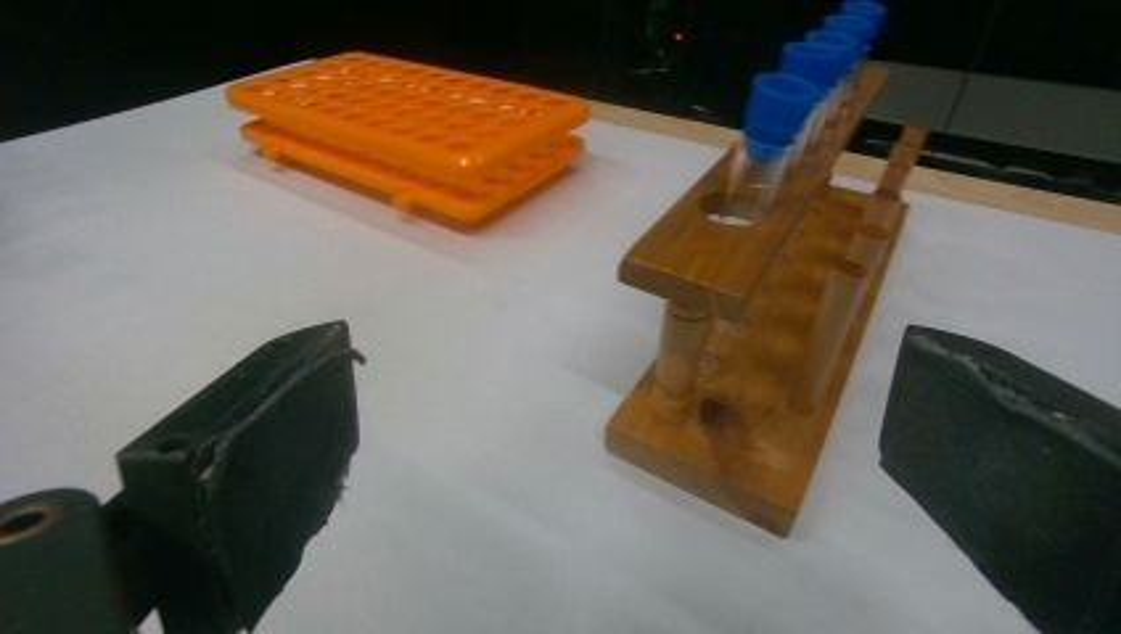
Query: To centre the blue cap @ (x=783, y=99) in the photo, should the blue cap @ (x=783, y=99) be slid left or right, as seen from the camera?
Result: left
Query: If a crop mistakenly cut the part of the wooden rack @ (x=775, y=302) out of the photo, which half was kept, right or left?
Result: left
Query: Is the right half of the image free of the part of the wooden rack @ (x=775, y=302)?
Result: no
